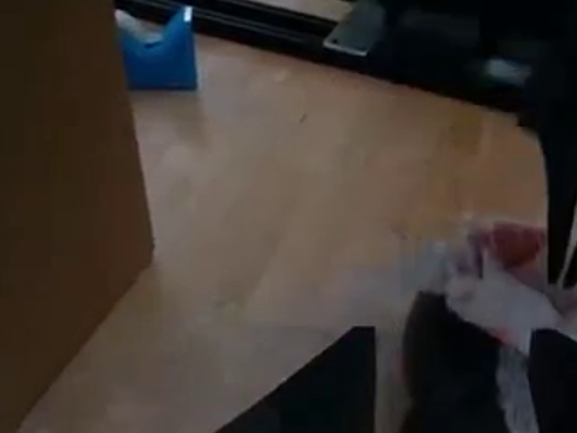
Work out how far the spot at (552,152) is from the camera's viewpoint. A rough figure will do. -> About 22cm.
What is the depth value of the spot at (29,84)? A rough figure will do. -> About 28cm.
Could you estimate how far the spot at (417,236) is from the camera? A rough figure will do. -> About 46cm.
